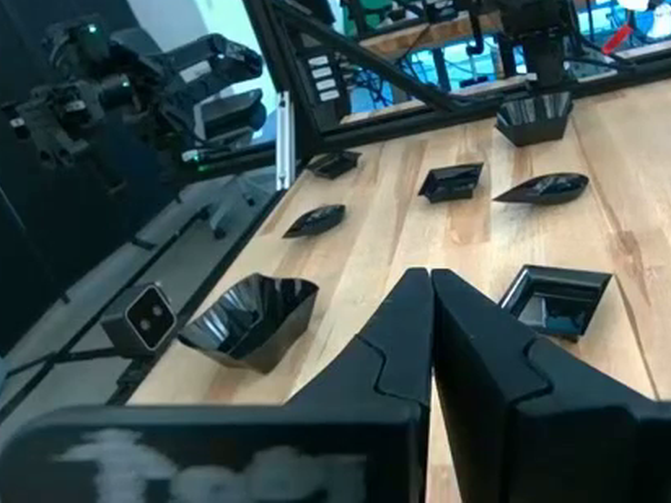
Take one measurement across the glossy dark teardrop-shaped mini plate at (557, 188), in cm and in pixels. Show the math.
Physical size ≈ 6.4 cm
Opposite edges: (512, 188), (585, 188)
Size in pixels = 585 − 512 = 73 px
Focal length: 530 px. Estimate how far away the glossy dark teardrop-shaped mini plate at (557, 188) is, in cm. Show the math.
Depth = focal length × physical size ÷ size in pixels = 530 × 6.4 ÷ 73 = 46.5 cm
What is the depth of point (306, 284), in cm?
40.8
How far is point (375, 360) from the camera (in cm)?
6.8
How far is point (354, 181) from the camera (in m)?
0.675
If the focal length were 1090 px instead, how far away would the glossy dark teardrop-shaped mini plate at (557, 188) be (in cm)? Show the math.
Depth = focal length × physical size ÷ size in pixels = 1090 × 6.4 ÷ 73 = 95.6 cm
